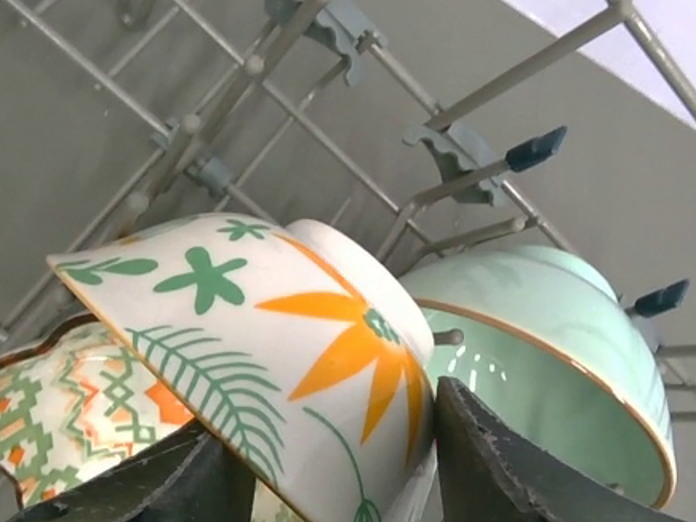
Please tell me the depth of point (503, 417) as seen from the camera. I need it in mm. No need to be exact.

251

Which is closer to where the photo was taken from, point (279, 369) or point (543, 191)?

point (279, 369)

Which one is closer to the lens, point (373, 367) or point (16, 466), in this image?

point (373, 367)

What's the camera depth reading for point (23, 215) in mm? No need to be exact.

240

